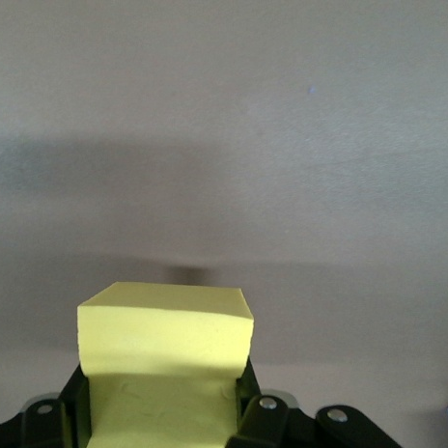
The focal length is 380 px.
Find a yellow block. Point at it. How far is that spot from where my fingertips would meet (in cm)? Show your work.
Where the fingertips would meet: at (165, 369), depth ≈ 16.4 cm
Yellow block: at (163, 348), depth ≈ 13.1 cm
Forward = object depth - fingertip depth = 13.1 - 16.4 = -3.3 cm
Right of the fingertips ≈ 0.1 cm
Down from the fingertips ≈ -1.9 cm
Straight-line distance = √(forward² + right² + down²) = √((-3.3)² + 0.1² + (-1.9)²) = 3.8 cm
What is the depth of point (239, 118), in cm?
21.0
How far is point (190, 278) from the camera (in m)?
0.228
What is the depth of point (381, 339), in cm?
23.2
